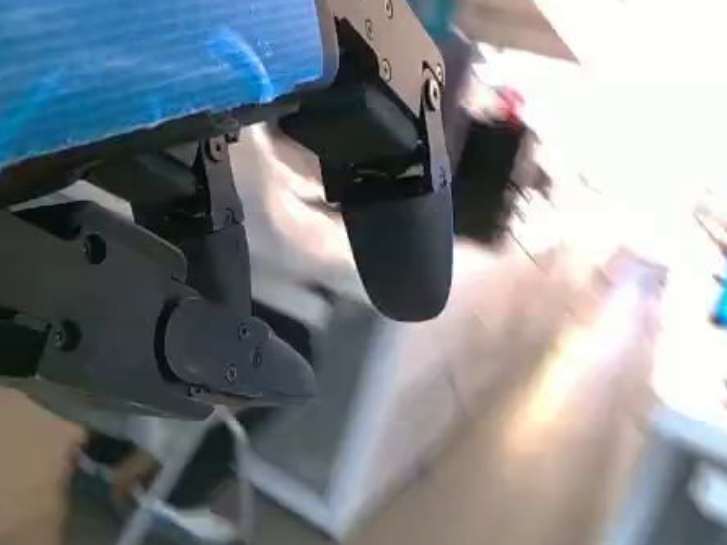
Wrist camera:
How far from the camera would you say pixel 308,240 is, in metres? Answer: ~1.11 m
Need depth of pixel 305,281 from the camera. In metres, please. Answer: ~1.20 m
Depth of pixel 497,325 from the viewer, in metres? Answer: ~2.38 m
